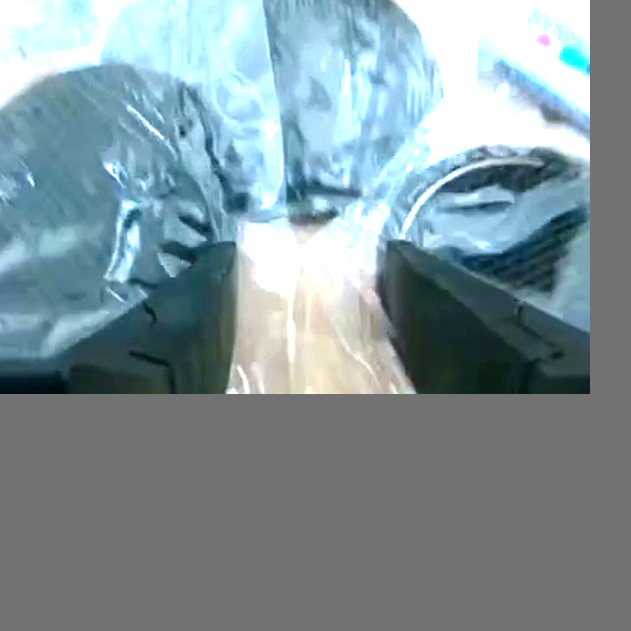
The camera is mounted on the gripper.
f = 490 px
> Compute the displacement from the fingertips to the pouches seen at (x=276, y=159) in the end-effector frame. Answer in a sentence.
It's 0.7 cm to the left, 1.7 cm up and 1.9 cm forward.
